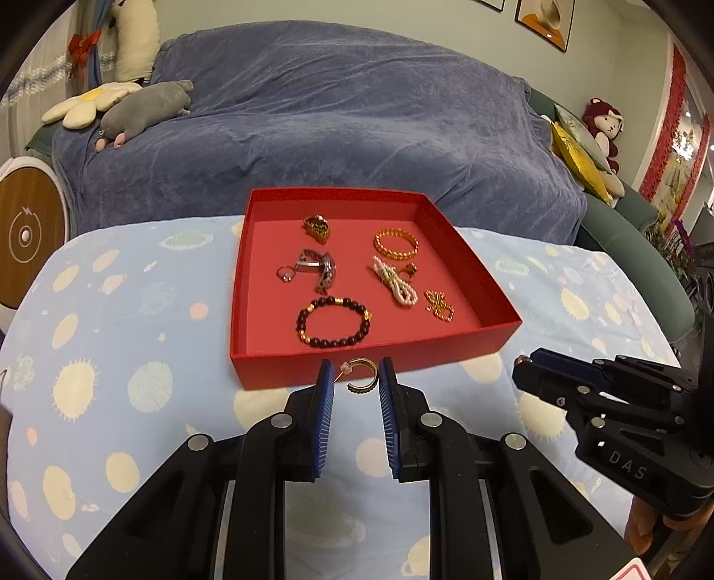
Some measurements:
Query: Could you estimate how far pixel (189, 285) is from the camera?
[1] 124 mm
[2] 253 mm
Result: 2
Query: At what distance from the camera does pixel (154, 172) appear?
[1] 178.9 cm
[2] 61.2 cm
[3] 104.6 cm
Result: 2
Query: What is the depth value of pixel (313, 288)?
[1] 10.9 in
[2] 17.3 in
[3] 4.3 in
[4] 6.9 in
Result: 1
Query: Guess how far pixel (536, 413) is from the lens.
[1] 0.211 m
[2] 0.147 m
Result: 1
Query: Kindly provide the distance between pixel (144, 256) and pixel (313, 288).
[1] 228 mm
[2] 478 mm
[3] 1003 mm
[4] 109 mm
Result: 1
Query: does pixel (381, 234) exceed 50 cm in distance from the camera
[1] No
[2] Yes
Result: 1
